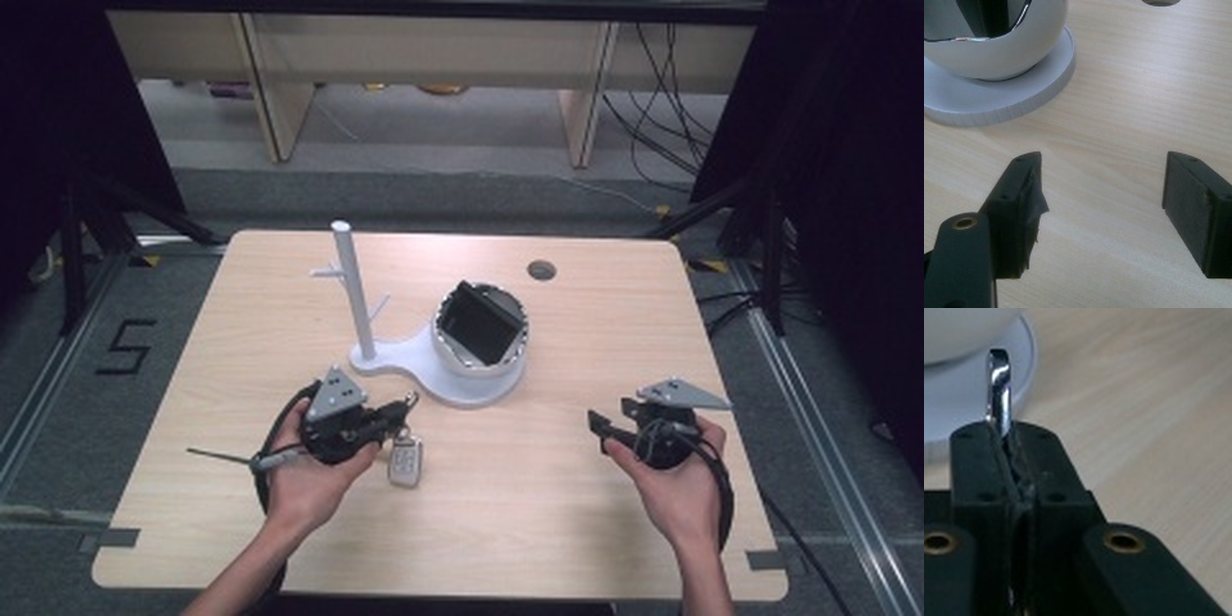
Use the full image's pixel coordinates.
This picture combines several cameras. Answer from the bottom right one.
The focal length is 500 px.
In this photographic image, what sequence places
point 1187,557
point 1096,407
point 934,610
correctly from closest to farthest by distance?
point 934,610 → point 1187,557 → point 1096,407

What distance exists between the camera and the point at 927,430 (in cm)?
21.8

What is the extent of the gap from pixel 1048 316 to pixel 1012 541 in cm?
26.5

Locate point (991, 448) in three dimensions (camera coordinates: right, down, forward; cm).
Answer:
(-1.9, -0.3, 10.5)

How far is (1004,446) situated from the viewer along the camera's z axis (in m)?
0.11

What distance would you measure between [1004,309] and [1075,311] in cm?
13.2

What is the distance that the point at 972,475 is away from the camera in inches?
3.47

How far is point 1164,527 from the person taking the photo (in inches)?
9.38

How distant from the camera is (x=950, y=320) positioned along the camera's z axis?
0.20 metres

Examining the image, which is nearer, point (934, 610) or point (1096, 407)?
point (934, 610)

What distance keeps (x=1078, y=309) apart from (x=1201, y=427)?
11.7 centimetres

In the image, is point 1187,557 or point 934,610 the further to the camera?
point 1187,557

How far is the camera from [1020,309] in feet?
0.74

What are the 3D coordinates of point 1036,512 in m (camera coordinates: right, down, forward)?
(-0.007, 0.008, 0.082)

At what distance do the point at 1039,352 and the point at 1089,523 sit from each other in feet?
0.75

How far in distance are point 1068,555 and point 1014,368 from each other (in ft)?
0.64

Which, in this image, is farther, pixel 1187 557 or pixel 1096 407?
pixel 1096 407

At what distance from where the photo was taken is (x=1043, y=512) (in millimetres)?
81

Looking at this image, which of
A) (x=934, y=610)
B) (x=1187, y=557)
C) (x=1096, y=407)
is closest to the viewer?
(x=934, y=610)

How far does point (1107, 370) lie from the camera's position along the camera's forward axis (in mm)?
302

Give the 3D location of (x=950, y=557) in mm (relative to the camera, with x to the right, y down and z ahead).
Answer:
(-18, 13, 68)

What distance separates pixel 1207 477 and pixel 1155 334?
0.383ft

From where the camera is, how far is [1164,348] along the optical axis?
332 millimetres
